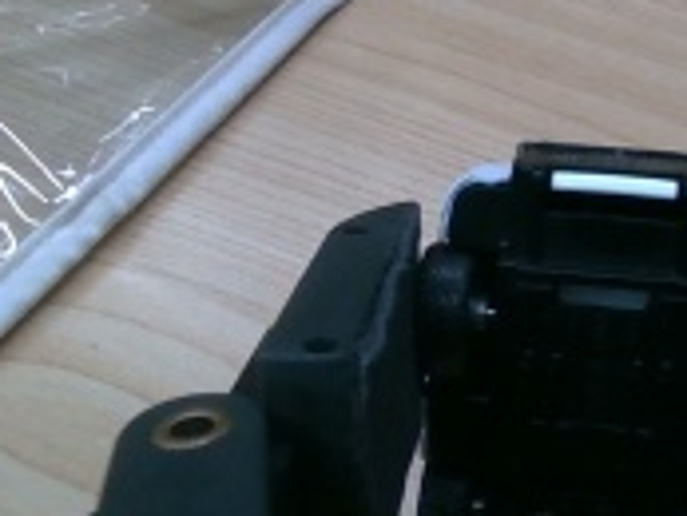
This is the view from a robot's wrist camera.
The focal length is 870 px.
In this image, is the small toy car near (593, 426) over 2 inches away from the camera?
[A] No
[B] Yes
[B] Yes
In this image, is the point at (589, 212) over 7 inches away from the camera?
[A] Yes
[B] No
[B] No
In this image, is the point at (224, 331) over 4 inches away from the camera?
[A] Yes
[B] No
[A] Yes
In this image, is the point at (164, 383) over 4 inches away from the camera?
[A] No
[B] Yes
[B] Yes
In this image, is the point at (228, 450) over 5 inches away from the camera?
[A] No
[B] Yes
[A] No
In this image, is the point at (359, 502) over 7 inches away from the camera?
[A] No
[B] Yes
[A] No
